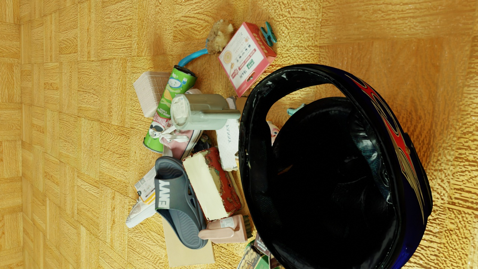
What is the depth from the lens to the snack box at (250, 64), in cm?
76.7
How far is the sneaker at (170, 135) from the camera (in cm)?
86.6
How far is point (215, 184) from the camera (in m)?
0.782
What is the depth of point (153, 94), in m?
0.960
